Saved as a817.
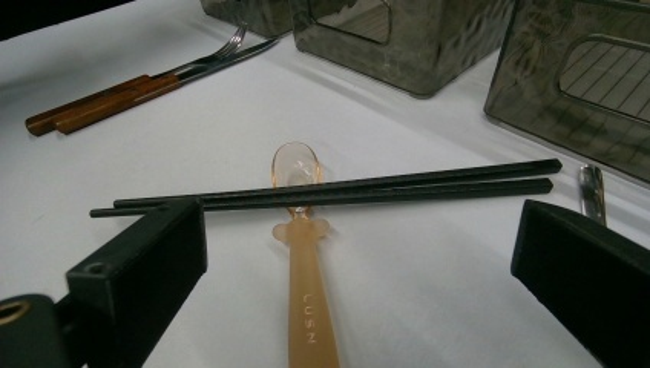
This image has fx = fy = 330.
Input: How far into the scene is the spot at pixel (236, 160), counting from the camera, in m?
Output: 0.214
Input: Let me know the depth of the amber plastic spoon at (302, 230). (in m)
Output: 0.160
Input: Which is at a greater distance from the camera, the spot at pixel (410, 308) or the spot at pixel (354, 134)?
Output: spot at pixel (354, 134)
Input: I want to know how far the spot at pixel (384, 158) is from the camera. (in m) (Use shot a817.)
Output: 0.199
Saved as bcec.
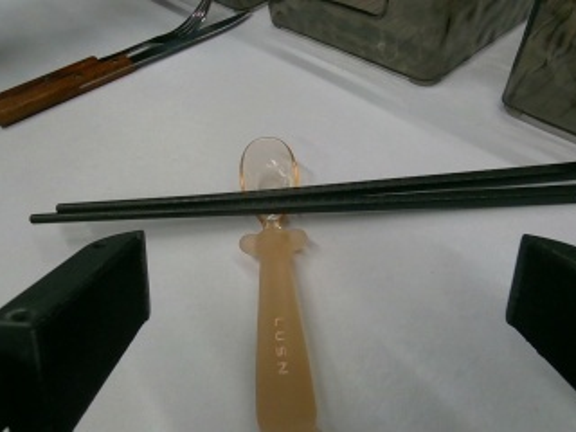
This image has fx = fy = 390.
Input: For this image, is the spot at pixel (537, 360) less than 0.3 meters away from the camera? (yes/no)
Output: Yes
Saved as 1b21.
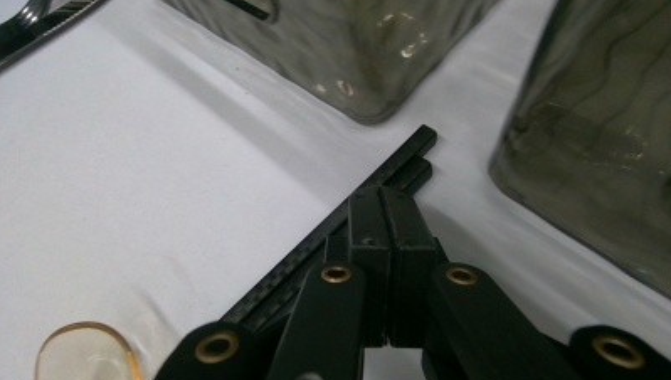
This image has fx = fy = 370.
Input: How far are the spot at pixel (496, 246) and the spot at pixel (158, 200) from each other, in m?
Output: 0.114
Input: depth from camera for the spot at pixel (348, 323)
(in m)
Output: 0.056
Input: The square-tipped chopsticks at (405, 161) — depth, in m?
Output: 0.114
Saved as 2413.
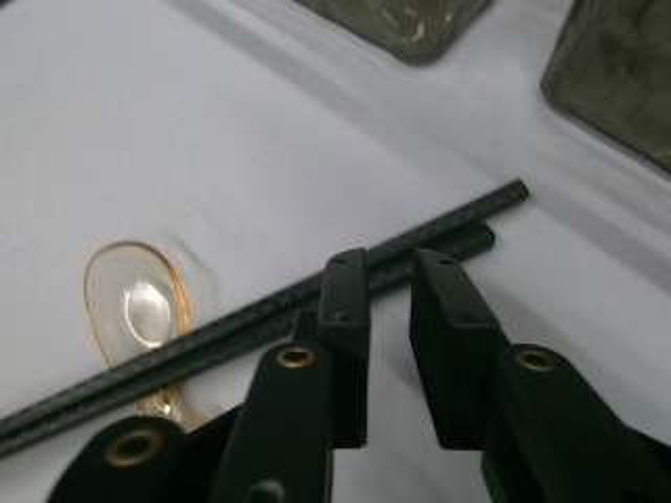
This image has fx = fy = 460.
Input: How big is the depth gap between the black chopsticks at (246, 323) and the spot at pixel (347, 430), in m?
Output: 0.047
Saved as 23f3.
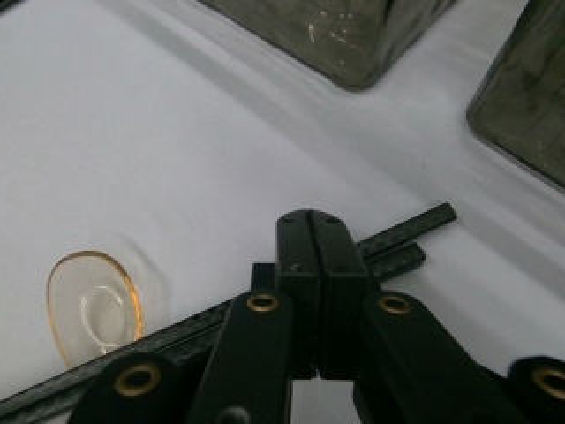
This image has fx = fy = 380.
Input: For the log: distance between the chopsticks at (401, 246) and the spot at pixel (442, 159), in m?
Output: 0.035
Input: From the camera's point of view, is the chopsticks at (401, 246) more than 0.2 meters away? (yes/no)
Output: No
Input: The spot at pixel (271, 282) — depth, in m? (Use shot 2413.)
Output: 0.134
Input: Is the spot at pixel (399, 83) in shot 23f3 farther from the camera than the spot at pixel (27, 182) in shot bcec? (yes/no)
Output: No
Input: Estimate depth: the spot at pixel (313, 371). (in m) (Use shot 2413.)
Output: 0.067
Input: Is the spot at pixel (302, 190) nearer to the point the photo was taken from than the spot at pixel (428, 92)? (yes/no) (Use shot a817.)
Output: Yes
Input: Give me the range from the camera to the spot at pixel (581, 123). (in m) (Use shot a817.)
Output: 0.175
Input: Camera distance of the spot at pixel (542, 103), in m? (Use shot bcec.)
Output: 0.188
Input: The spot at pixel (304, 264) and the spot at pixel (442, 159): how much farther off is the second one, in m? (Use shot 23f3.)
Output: 0.056
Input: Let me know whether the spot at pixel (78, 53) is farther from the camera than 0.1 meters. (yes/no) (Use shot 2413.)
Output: Yes
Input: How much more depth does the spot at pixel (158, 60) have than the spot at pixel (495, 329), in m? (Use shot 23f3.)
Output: 0.051
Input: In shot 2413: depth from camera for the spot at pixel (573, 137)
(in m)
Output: 0.138
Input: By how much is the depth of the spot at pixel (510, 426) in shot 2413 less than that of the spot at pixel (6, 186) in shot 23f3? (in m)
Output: 0.083
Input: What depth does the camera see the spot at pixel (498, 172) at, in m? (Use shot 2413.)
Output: 0.137
